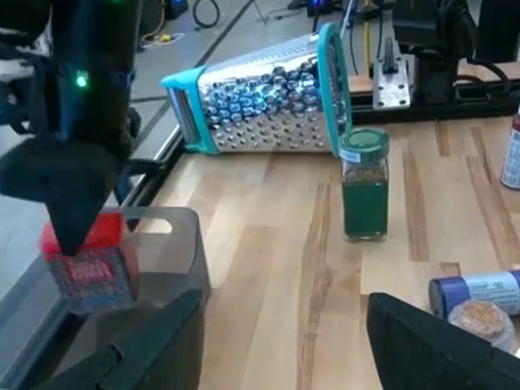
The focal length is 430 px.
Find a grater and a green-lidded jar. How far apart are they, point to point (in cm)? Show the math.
Grater: at (263, 102), depth ≈ 53.2 cm
Green-lidded jar: at (364, 143), depth ≈ 38.2 cm
Difference in the image plane ≈ 11.8 cm
Depth difference = 53.2 - 38.2 = 15.0 cm
Total distance = √(difference in the image plane² + depth difference²) = √(11.8² + 15.0²) = 19.1 cm
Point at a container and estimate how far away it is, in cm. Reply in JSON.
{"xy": [33, 340], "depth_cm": 37.4}
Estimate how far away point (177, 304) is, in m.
0.098
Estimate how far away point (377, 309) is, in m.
0.100
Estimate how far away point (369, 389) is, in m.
0.320
